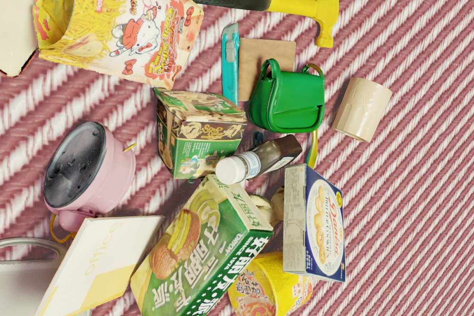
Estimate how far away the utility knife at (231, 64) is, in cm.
63.8
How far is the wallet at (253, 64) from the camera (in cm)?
67.6
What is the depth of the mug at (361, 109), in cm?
79.4
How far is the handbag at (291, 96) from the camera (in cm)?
67.3
